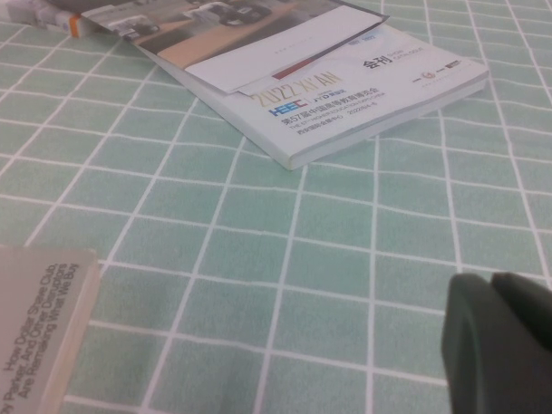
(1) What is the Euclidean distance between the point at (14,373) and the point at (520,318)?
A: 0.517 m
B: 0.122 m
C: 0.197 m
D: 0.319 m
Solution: C
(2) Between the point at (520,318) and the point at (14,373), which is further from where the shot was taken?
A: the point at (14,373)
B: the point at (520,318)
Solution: A
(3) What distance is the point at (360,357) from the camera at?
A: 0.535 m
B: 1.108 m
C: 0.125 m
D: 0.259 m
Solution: D
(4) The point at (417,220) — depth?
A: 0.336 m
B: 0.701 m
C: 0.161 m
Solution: A
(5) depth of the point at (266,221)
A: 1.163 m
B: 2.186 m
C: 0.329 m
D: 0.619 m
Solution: C
